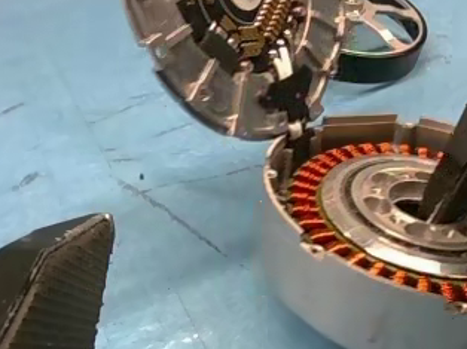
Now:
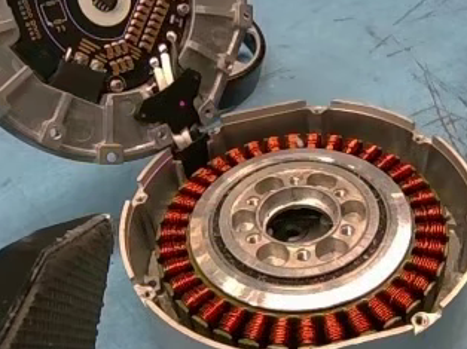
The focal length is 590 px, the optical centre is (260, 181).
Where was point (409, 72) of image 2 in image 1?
out of view
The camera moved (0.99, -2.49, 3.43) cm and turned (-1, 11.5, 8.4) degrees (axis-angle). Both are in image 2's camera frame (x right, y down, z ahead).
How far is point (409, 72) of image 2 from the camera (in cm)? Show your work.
In image 1: out of view, so can't triangulate
Depth by eye: about 25.9 cm
